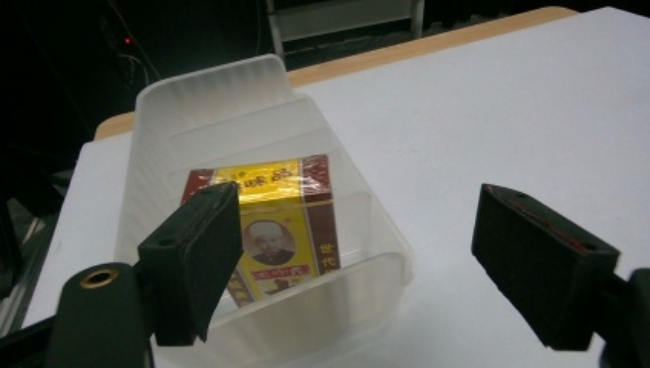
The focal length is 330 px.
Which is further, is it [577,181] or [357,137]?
[357,137]

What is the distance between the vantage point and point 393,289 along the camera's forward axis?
173mm

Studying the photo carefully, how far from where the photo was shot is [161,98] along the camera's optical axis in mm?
284

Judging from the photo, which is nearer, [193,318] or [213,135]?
[193,318]

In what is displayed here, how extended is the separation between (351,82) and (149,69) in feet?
4.848

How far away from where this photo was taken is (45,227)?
47.85 inches

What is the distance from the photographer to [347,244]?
245 mm

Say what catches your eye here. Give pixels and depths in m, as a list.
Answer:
- translucent plastic bin (221, 85): 0.301 m

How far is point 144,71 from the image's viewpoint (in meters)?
1.550

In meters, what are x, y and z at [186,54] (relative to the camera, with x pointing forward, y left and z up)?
(1.503, 0.631, 0.590)

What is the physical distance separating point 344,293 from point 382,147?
20.7cm

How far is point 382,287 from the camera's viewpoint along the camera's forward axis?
6.55 inches

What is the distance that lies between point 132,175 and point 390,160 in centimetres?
21.7

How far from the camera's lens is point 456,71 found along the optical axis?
1.412 feet

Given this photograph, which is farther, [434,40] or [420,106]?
[434,40]

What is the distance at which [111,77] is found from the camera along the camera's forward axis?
4.074 feet

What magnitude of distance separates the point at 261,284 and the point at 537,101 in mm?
362

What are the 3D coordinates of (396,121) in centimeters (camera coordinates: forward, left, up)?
(36.5, -7.8, 6.8)
